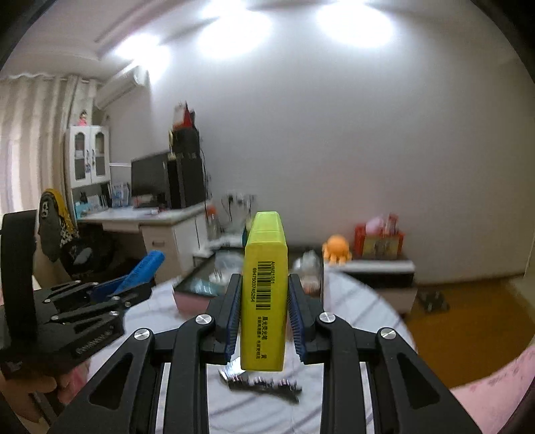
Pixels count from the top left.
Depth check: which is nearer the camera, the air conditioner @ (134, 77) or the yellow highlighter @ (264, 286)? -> The yellow highlighter is closest.
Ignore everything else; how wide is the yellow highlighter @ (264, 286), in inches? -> roughly 0.9 inches
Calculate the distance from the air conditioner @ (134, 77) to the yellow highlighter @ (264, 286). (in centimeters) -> That's roughly 234.6 centimeters.
